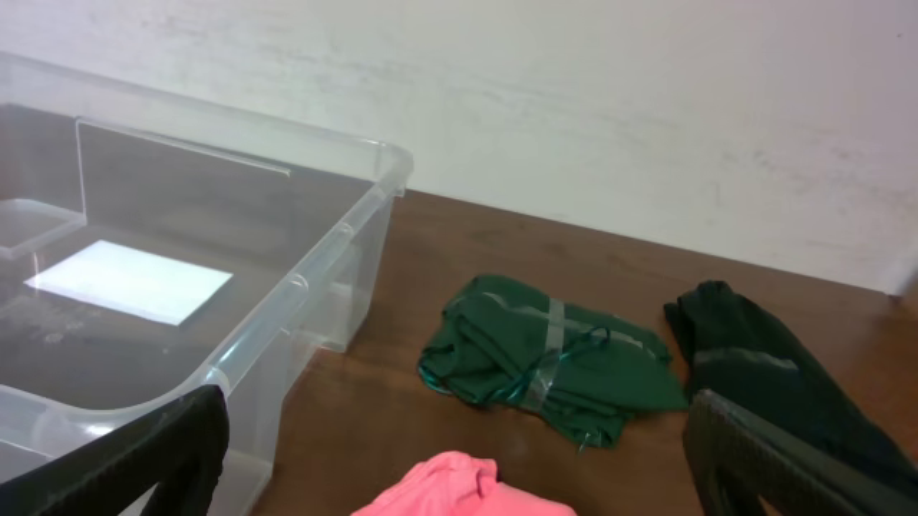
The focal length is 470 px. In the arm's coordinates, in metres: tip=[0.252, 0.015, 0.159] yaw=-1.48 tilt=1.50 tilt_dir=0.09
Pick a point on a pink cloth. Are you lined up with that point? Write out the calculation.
Pink cloth: at (451, 486)
Where the gripper would land if it went straight down: below the picture
Offset right in the picture ≈ 0.016 m
Offset up in the picture ≈ 0.083 m
Picture right, in the arm's axes = (cos(yaw), sin(yaw)) = (cos(-1.48), sin(-1.48)) = (0.091, -0.996)
Picture up, in the arm's axes = (-sin(yaw), cos(yaw)) = (0.996, 0.091)
Move = offset right * picture right + offset up * picture up = 0.016 * (0.091, -0.996) + 0.083 * (0.996, 0.091) = (0.084, -0.008) m
Target = tip + move = (0.252, 0.015) + (0.084, -0.008) = (0.336, 0.007) m
Length of the move = sqrt(0.084^2 + (-0.008)^2) = 0.084 m
Lined up (within 0.02 m)? 0.084 >= 0.02, so no
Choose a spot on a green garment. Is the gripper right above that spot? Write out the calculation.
Green garment: at (485, 357)
Where the gripper would land if it went straight down: below the picture
Offset right in the picture ≈ 0.036 m
Offset up in the picture ≈ 0.178 m
Picture right, in the arm's axes = (cos(yaw), sin(yaw)) = (cos(-1.48), sin(-1.48)) = (0.091, -0.996)
Picture up, in the arm's axes = (-sin(yaw), cos(yaw)) = (0.996, 0.091)
Move = offset right * picture right + offset up * picture up = 0.036 * (0.091, -0.996) + 0.178 * (0.996, 0.091) = (0.181, -0.020) m
Target = tip + move = (0.252, 0.015) + (0.181, -0.020) = (0.433, -0.005) m
Length of the move = sqrt(0.181^2 + (-0.020)^2) = 0.182 m
Lined up (within 0.02 m)? 0.182 >= 0.02, so no
